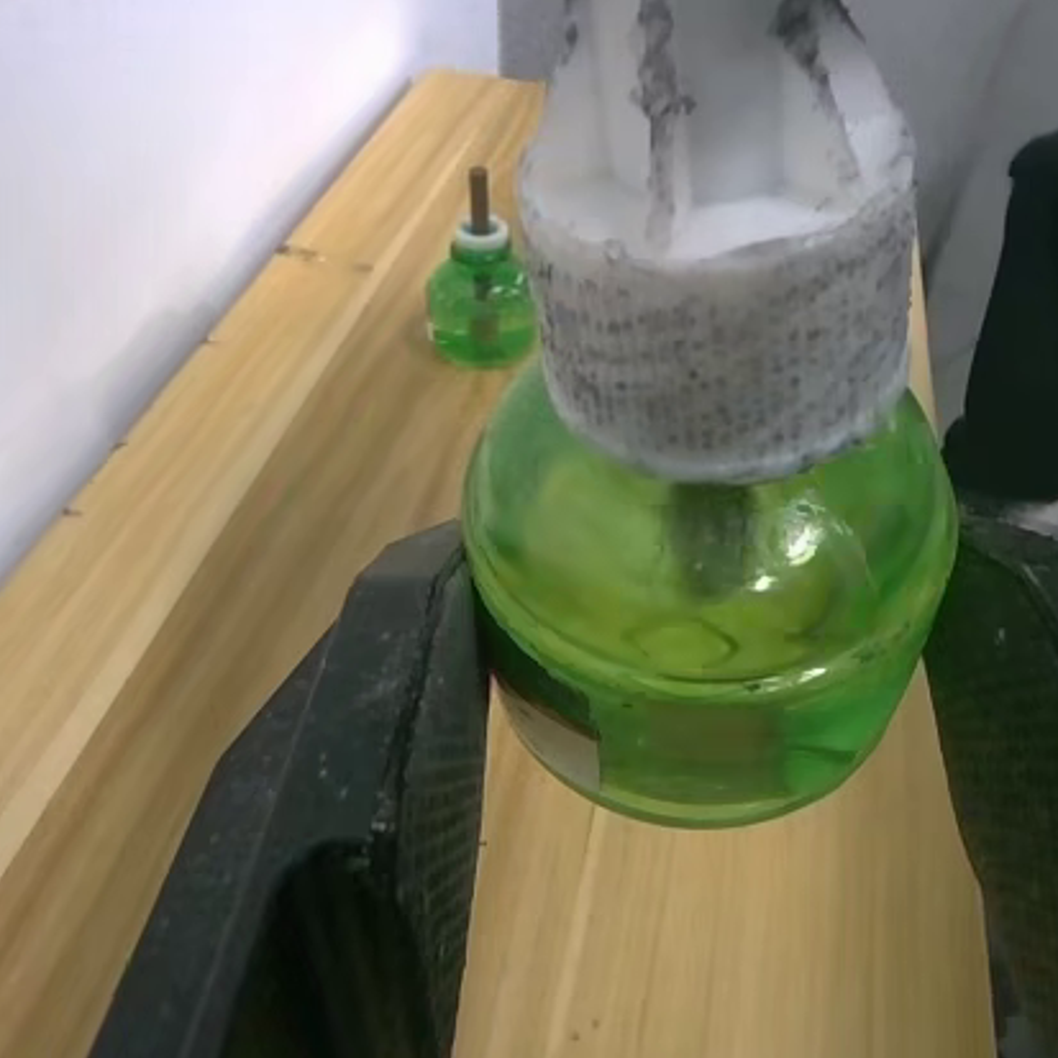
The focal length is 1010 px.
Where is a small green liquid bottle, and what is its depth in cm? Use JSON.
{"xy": [480, 308], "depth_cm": 38.1}
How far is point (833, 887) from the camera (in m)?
0.245
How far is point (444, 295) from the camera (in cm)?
38.3
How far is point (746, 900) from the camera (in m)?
0.241
